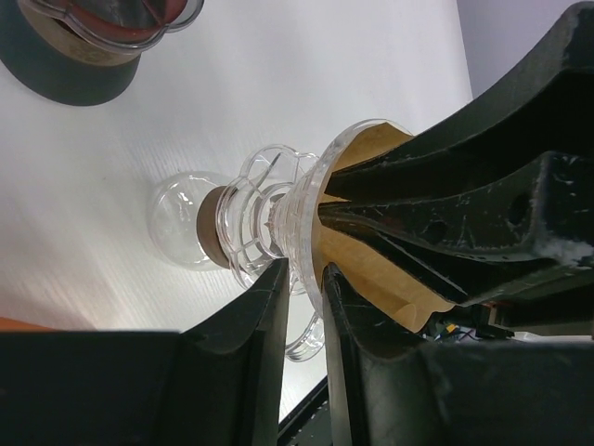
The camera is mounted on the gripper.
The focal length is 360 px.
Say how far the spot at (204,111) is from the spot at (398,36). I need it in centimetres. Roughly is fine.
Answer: 34 centimetres
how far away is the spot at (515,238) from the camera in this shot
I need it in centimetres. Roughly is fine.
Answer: 8 centimetres
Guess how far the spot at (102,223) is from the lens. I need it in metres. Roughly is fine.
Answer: 0.28 metres
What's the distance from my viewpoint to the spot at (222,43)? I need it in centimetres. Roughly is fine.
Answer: 34 centimetres
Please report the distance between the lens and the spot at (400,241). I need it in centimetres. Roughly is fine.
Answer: 15 centimetres
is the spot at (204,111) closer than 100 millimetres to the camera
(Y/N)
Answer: N
